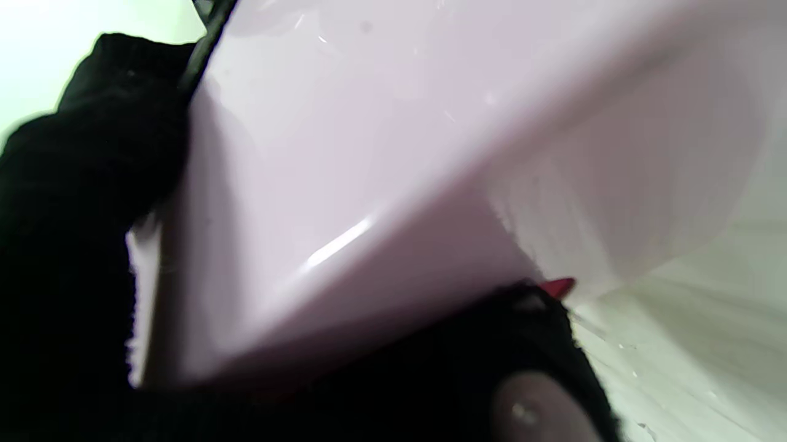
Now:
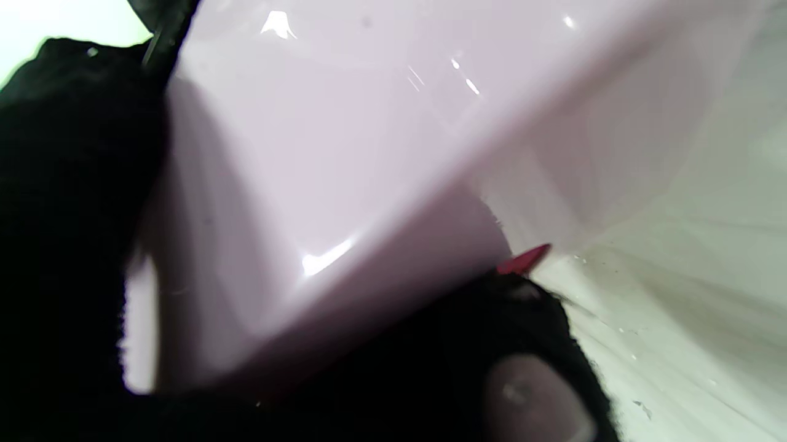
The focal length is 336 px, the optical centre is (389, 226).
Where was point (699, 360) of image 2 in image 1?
[697, 371]
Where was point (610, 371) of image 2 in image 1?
[612, 388]
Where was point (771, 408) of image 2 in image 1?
[771, 418]
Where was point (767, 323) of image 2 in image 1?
[759, 326]
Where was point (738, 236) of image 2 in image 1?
[723, 237]
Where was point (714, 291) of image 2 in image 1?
[705, 297]
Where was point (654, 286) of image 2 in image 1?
[648, 296]
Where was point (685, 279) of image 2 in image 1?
[677, 285]
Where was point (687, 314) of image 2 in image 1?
[681, 322]
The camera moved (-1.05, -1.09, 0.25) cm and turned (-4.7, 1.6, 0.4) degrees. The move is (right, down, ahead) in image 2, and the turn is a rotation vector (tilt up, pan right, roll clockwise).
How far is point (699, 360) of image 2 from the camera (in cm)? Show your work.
Same point in image 1: (697, 371)
Lens distortion: small
With the camera's turn undone = (697, 371) rotated by (4.7, -1.6, -0.4) degrees = (672, 334)
Disparity in x = 672 - 699 = -27 px
Pixels from centre = 672 - 389 = 283 px
Depth = (focal length * move right - pixels from centre * move ahead) / disparity = (336 * (-1.05) - 283 * 0.25) / (-27) = (-352.8 - 70.75) / (-27) = -423.55 / (-27) = 15.7 cm
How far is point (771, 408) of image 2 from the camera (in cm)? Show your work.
Same point in image 1: (771, 418)
Lens distortion: too large to triangulate
Depth ~ 12.3 cm
